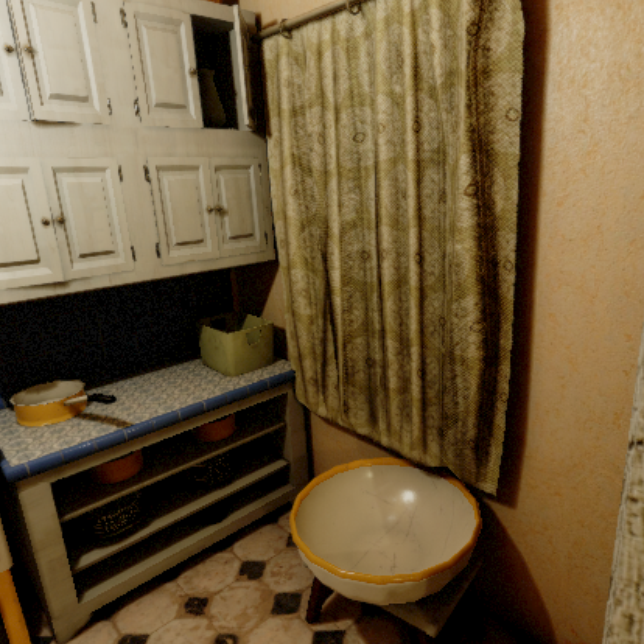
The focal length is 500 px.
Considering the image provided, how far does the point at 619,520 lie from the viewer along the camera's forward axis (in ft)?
2.67

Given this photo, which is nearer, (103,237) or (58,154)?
(58,154)

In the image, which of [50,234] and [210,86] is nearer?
[50,234]

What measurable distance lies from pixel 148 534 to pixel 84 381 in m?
0.80

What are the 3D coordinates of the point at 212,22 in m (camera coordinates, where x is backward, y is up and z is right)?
(-2.22, 1.30, -0.47)

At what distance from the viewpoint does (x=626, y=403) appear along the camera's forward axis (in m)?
1.40

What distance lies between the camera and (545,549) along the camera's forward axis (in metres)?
1.73

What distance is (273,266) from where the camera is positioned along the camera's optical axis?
2.68m

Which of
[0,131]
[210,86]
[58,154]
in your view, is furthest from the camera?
[210,86]

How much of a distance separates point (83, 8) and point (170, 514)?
2079 mm

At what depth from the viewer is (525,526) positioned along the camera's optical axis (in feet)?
5.84

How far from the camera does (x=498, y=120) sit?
1.40m

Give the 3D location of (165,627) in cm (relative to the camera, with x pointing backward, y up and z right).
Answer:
(-210, -125, -63)

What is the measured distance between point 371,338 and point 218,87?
4.89 ft

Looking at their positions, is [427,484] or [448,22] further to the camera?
[427,484]

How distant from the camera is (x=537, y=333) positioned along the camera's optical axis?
1.58 m

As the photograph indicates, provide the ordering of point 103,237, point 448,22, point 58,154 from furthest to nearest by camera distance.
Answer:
point 103,237 > point 58,154 > point 448,22

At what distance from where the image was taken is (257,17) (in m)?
2.33

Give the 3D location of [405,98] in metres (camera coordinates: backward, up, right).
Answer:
(-1.66, 0.75, 0.29)

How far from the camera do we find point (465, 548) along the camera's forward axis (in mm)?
1595

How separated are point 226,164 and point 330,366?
1.04m

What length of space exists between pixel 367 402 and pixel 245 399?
2.03ft

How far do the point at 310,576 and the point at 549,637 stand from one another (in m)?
1.03
